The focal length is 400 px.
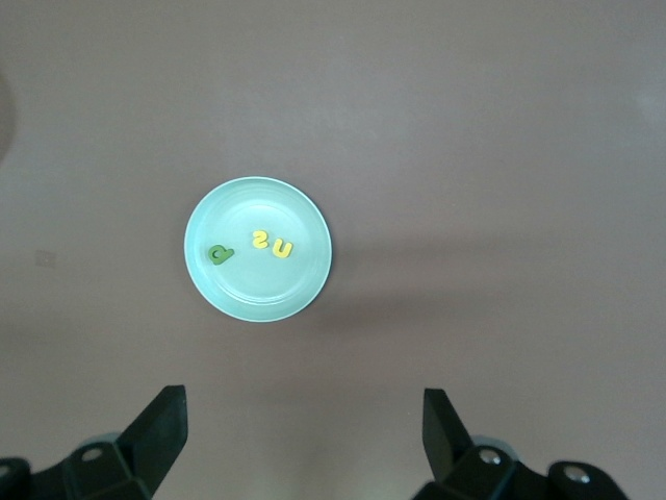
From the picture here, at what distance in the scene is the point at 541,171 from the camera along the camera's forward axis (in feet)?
1.748

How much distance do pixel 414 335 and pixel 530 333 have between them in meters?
0.164

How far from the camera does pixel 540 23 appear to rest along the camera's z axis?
19.74 inches

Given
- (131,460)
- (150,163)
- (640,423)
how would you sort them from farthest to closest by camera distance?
(640,423), (150,163), (131,460)

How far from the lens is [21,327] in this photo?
596mm

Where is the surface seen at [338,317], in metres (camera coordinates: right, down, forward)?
(0.004, 0.094, 0.577)

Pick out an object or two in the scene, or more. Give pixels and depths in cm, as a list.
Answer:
- green plate [261, 293]: 56.9 cm

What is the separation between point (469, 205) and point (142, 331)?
1.650 feet

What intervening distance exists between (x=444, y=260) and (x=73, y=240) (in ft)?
1.728

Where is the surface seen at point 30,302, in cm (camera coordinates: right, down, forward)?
(-45.0, 7.5, 58.9)

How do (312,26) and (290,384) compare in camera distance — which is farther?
(290,384)

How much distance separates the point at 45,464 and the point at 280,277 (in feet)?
1.622

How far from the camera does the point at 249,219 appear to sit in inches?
21.73

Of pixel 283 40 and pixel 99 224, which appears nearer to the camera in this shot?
pixel 283 40

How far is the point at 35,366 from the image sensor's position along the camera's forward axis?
23.88 inches

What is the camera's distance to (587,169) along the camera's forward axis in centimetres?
53.0

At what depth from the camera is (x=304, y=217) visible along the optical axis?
545 mm

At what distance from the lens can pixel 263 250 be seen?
0.559 metres
